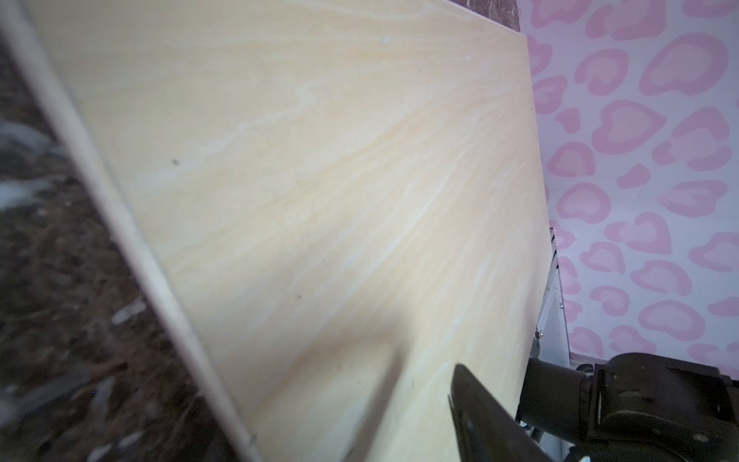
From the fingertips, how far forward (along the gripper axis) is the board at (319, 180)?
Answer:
~0.012 m
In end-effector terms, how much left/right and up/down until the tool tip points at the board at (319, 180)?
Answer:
0.012 m left; 0.066 m up
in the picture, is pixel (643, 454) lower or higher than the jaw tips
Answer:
lower
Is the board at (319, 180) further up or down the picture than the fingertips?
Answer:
up
